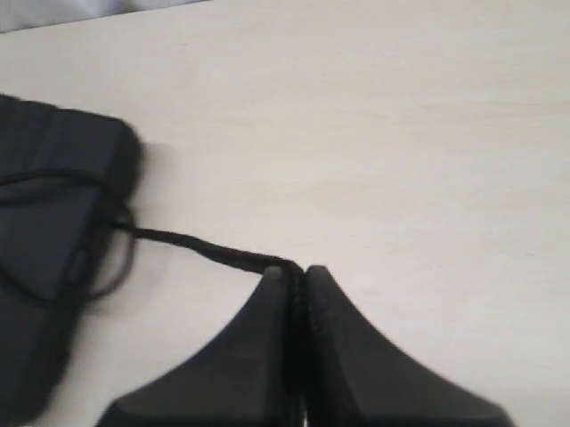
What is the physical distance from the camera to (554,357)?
30.8 cm

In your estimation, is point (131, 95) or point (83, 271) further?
point (131, 95)

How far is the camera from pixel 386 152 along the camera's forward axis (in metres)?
0.39

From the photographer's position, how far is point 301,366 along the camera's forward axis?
11.1cm

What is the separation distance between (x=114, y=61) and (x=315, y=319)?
0.52 metres

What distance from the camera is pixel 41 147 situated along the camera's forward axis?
413 millimetres

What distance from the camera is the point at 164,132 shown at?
0.47 metres

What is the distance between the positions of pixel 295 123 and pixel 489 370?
26.4 centimetres

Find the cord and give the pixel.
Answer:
(197, 245)

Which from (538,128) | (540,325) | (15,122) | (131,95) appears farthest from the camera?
(131,95)

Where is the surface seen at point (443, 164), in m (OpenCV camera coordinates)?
(0.136, -0.027, 0.376)

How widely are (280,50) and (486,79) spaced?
0.20 meters

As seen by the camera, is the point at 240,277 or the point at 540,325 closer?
the point at 540,325

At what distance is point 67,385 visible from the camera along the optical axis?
395mm

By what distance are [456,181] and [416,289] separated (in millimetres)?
97

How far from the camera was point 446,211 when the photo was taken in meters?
0.36

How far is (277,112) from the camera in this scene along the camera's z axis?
0.44 meters

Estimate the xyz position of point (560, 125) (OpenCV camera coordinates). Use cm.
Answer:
(22.5, -5.7, 36.1)
